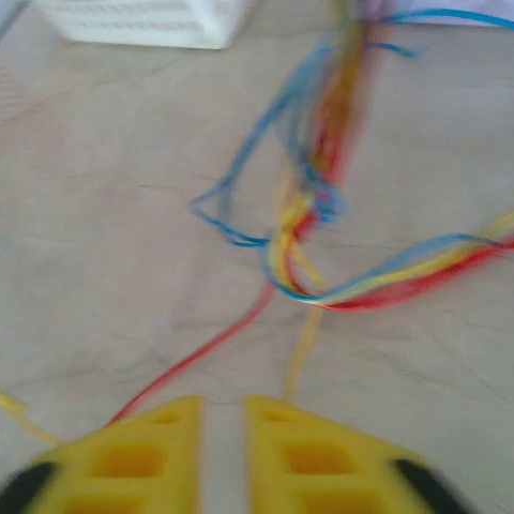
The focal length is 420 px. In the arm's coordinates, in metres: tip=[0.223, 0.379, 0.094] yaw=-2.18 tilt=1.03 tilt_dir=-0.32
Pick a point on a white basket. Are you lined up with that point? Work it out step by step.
White basket: at (191, 24)
Where the gripper would land, going straight down: (315, 446)
Offset right in the picture ≈ -0.042 m
Offset up in the picture ≈ 0.246 m
Picture right, in the arm's axes = (cos(yaw), sin(yaw)) = (cos(-2.18), sin(-2.18)) = (-0.572, -0.820)
Picture up, in the arm's axes = (-sin(yaw), cos(yaw)) = (0.820, -0.572)
Move = offset right × picture right + offset up × picture up = -0.042 × (-0.572, -0.820) + 0.246 × (0.820, -0.572) = (0.226, -0.106) m
New position = tip + move = (0.223, 0.379) + (0.226, -0.106) = (0.449, 0.273) m
Length of the move = √(0.226² + (-0.106)²) = 0.250 m
Lined up (within 0.02 m)? 0.250 ≥ 0.02, so no
